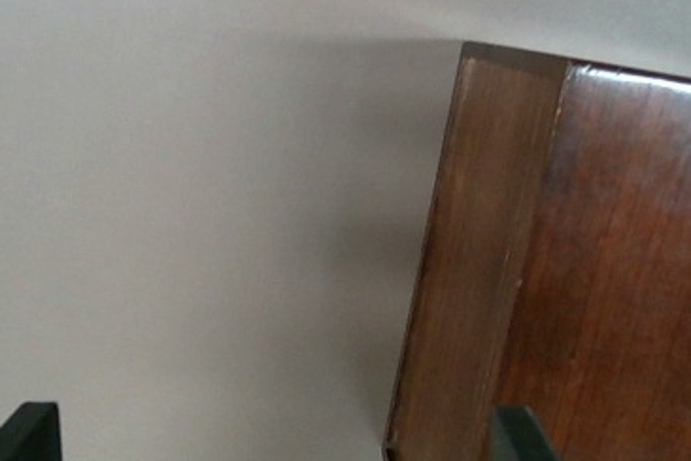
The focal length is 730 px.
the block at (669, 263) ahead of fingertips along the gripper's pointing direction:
20.2 cm
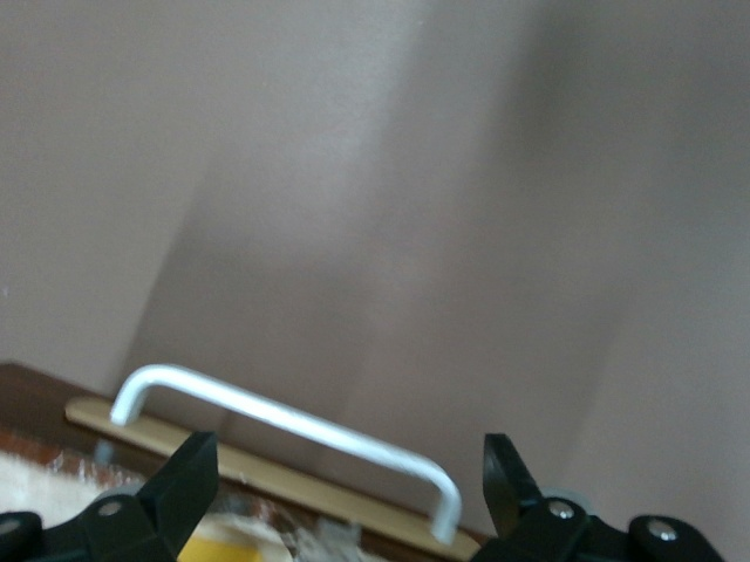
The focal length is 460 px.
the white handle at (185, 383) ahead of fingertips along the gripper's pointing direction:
11.2 cm
